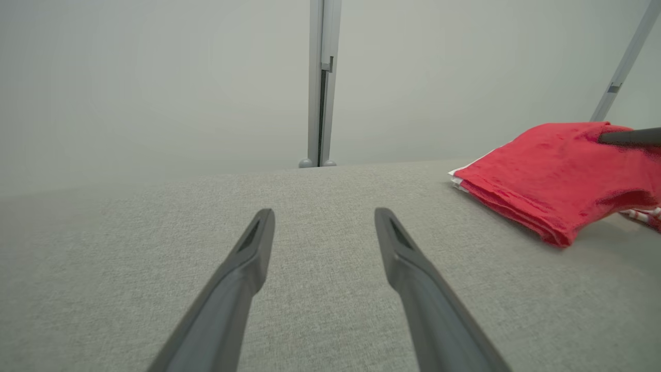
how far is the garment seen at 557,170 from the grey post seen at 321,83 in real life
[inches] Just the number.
20.9

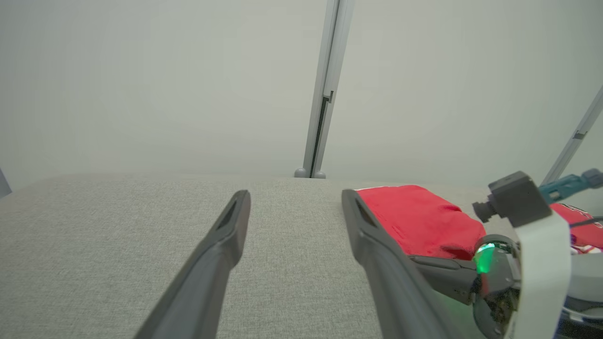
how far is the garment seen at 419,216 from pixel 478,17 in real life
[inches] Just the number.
27.9

